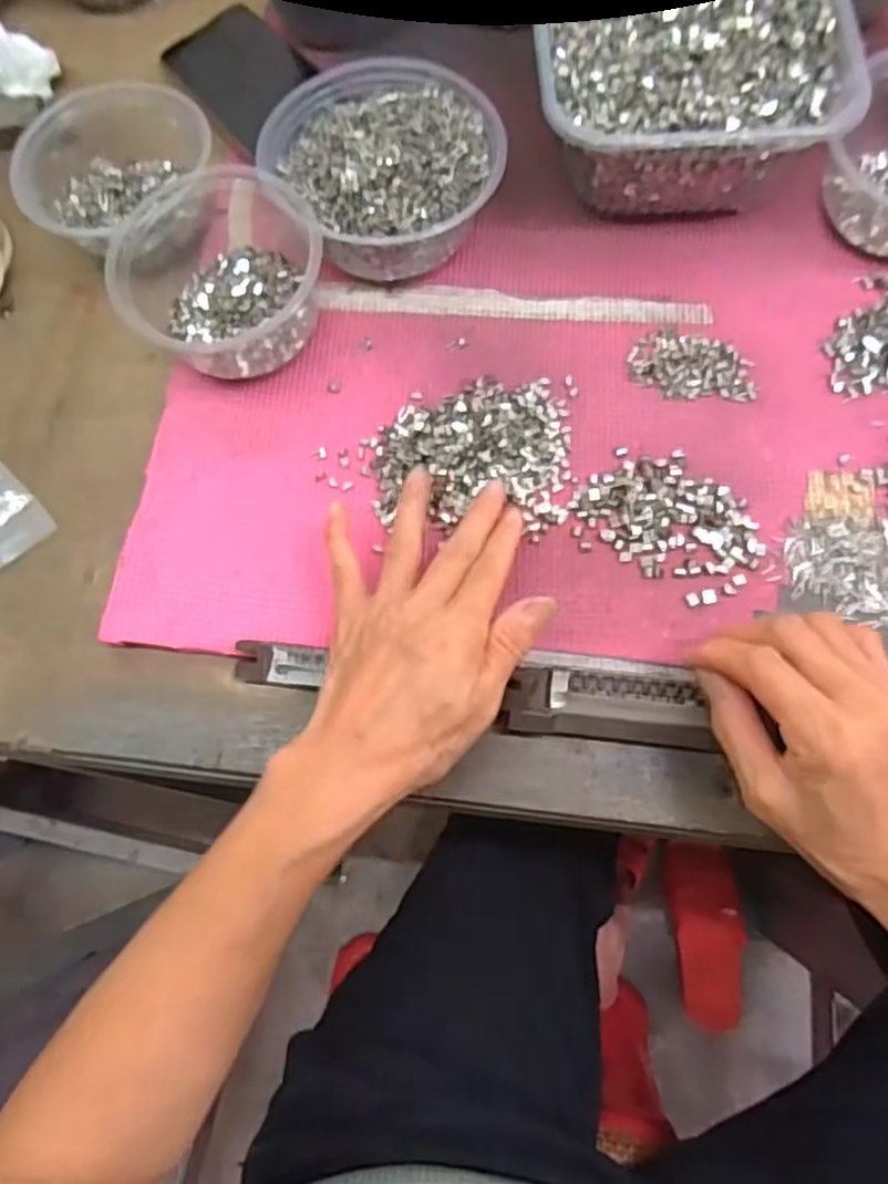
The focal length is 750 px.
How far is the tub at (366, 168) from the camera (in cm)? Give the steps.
Endpoints: (312, 77), (449, 259)
Physical size ≈ 13.7 cm
Size in the image = √((449 − 312)² + (259 − 77)²) = 228 px
Depth = focal length × physical size ÷ size in the image = 750 × 13.7 ÷ 228 = 45.1 cm
